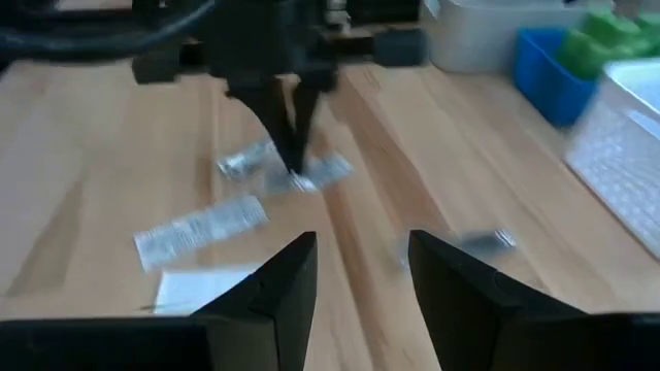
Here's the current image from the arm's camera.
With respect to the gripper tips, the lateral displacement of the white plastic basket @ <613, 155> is 20.6 centimetres to the right.
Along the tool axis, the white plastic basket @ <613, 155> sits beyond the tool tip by 15.6 centimetres.
